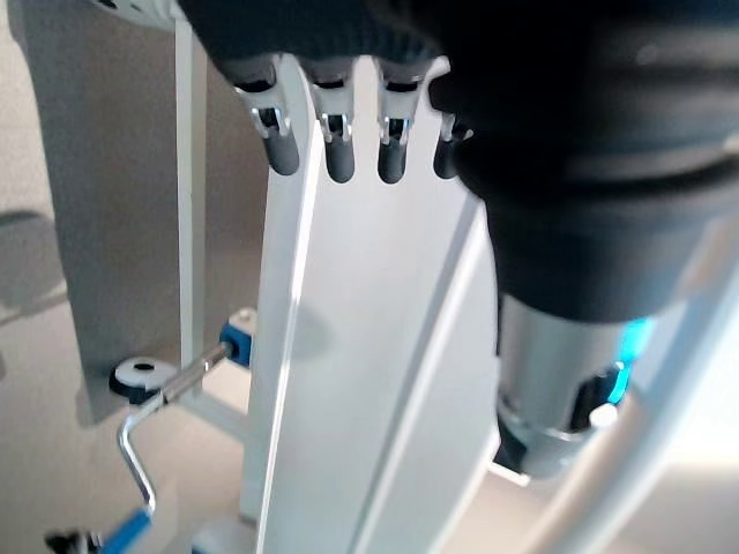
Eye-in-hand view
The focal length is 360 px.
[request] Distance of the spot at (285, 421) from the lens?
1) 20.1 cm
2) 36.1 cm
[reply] 2)
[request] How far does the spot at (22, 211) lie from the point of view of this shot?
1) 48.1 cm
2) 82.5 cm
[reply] 1)
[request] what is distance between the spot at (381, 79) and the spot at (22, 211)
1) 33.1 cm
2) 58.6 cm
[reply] 2)
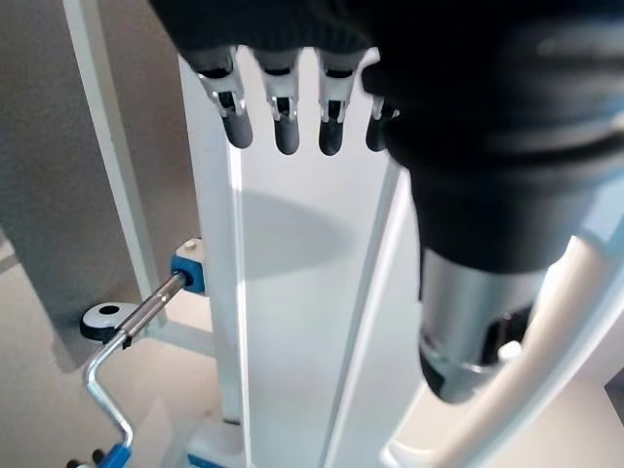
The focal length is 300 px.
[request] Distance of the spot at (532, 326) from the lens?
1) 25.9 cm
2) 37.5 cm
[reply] 1)
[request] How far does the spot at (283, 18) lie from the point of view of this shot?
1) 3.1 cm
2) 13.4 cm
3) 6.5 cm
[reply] 3)
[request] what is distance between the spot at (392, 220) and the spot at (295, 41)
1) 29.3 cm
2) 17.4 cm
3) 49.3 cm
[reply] 2)
